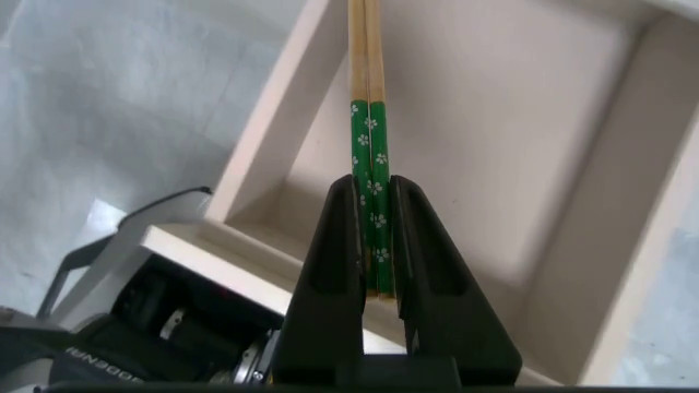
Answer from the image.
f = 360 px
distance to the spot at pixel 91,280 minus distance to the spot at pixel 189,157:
-20 centimeters
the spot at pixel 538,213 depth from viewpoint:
42 centimeters
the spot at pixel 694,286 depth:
69 centimeters
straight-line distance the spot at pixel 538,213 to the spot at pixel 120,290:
65 centimeters
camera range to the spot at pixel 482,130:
42 centimeters
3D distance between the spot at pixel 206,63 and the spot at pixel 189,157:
21 centimeters
